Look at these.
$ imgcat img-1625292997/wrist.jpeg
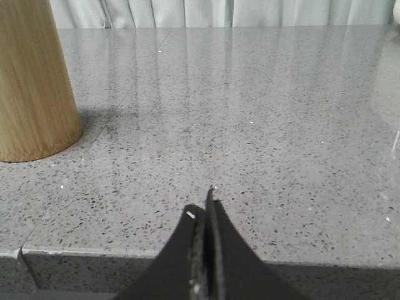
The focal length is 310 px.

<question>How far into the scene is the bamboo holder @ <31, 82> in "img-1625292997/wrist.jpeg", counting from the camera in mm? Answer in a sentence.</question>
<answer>That's 235 mm.</answer>
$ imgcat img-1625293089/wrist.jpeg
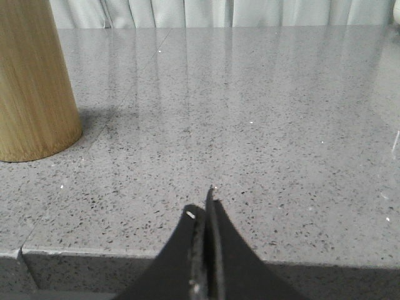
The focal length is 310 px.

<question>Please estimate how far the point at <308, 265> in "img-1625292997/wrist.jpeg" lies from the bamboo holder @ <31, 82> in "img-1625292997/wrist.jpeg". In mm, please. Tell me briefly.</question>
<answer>Roughly 227 mm in a straight line.</answer>
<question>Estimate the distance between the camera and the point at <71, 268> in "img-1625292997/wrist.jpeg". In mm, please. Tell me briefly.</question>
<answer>Roughly 185 mm from the viewpoint.</answer>
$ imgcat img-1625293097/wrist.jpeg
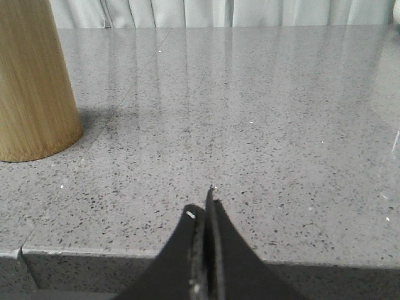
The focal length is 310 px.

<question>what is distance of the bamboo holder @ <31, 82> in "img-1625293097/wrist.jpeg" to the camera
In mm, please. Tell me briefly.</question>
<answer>Around 235 mm.</answer>
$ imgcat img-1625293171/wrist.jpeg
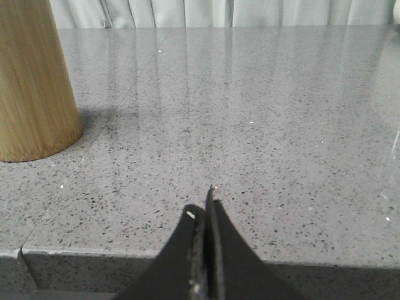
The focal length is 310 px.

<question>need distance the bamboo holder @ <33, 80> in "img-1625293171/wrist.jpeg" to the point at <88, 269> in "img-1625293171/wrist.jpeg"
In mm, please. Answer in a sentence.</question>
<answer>That's roughly 145 mm.</answer>
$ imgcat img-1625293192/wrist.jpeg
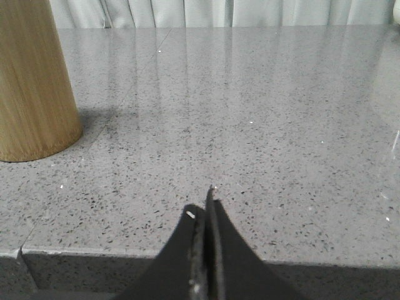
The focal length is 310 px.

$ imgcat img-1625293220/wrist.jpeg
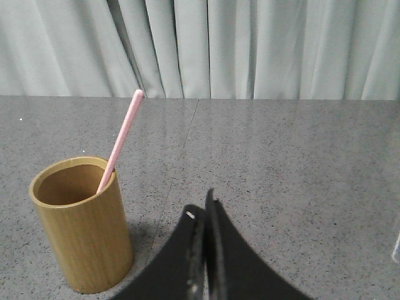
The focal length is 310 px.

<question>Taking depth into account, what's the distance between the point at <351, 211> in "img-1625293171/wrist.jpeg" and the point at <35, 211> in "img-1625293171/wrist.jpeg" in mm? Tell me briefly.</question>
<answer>Estimated: 211 mm.</answer>
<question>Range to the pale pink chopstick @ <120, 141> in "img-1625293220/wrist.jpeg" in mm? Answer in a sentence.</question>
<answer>I'd estimate 302 mm.</answer>
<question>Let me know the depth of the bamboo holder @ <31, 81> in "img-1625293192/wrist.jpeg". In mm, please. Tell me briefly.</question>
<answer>Approximately 235 mm.</answer>
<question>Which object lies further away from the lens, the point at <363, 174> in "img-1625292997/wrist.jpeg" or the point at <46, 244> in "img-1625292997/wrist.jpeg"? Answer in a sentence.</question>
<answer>That's the point at <363, 174> in "img-1625292997/wrist.jpeg".</answer>
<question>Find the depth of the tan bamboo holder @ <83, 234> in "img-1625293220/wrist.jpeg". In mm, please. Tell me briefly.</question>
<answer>Estimated at 294 mm.</answer>
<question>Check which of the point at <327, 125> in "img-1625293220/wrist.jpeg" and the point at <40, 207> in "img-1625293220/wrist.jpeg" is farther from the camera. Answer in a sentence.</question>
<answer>The point at <327, 125> in "img-1625293220/wrist.jpeg" is further.</answer>
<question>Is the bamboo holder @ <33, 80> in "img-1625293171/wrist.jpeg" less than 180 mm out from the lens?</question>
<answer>No</answer>
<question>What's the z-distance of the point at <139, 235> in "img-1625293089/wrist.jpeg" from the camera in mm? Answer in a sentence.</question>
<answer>That's 190 mm.</answer>
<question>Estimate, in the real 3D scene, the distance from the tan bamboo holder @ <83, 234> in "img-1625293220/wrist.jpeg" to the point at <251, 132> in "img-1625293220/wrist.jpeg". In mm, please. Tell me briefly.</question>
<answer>Looks like 421 mm.</answer>
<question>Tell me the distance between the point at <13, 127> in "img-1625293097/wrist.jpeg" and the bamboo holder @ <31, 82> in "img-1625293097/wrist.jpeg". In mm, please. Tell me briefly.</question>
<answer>Just about 40 mm.</answer>
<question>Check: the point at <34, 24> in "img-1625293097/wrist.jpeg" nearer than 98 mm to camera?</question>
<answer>No</answer>
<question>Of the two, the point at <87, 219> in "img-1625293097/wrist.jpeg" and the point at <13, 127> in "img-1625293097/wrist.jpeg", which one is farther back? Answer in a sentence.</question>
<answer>The point at <13, 127> in "img-1625293097/wrist.jpeg" lies farther out.</answer>
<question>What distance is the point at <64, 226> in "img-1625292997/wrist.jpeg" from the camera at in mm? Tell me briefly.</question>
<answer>Roughly 198 mm from the viewpoint.</answer>
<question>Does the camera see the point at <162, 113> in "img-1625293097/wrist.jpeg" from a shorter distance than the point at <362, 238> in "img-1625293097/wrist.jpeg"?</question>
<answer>No</answer>
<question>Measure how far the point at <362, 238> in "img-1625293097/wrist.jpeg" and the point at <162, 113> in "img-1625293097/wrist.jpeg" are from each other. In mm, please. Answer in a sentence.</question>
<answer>It's about 224 mm.</answer>
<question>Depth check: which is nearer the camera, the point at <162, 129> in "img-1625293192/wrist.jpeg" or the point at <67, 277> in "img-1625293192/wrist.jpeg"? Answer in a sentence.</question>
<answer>The point at <67, 277> in "img-1625293192/wrist.jpeg" is closer to the camera.</answer>
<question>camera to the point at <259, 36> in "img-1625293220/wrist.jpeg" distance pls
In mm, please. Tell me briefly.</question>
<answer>Depth: 696 mm.</answer>
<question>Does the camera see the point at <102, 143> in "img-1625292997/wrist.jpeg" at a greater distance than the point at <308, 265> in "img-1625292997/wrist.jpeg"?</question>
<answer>Yes</answer>
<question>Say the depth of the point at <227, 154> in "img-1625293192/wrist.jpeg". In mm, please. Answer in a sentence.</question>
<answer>I'd say 265 mm.</answer>
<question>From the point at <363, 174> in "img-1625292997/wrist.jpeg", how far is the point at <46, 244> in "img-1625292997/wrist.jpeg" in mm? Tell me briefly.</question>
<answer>Estimated: 224 mm.</answer>
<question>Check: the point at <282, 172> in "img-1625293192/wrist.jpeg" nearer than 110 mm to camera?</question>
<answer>No</answer>
